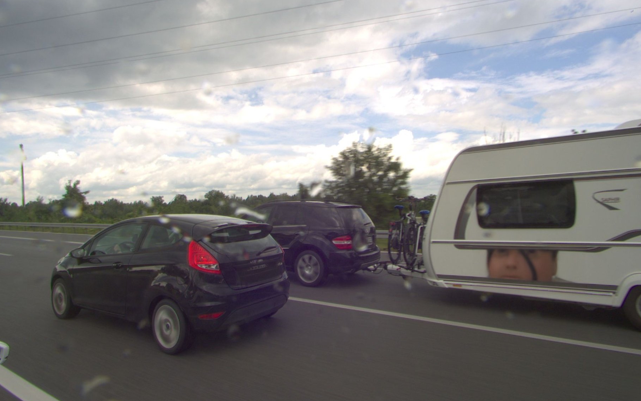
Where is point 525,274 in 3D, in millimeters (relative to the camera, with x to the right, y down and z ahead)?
(2893, 1004, 4924)

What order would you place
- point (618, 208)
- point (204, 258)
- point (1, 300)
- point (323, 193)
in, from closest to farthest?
1. point (204, 258)
2. point (618, 208)
3. point (1, 300)
4. point (323, 193)

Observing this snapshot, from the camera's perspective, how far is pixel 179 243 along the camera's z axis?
15.6 ft

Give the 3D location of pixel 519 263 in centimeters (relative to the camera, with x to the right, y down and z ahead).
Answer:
(284, 87, 497)

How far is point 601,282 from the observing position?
4.50m

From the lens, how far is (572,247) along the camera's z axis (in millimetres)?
4662

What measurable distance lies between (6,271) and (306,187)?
60.2ft

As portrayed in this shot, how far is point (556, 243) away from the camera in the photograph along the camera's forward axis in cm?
478

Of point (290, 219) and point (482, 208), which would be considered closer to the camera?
point (290, 219)

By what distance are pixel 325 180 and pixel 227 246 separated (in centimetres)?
1491

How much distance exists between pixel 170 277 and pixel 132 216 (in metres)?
34.1

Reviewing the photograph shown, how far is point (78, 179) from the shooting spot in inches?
1729

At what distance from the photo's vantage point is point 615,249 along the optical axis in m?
4.45

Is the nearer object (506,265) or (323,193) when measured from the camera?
(506,265)

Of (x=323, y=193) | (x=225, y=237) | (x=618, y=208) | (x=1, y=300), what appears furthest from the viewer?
(x=323, y=193)

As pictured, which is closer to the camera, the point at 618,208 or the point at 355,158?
the point at 618,208

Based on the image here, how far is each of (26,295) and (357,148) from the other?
647 inches

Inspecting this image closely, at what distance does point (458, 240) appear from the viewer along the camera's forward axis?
609cm

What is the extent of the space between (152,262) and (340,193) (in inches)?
620

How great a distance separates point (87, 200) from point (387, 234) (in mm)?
49701

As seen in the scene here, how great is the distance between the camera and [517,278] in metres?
4.96

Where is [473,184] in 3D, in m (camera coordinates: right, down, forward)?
(2.28, -0.23, 5.22)

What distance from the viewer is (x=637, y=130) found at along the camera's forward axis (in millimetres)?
4368
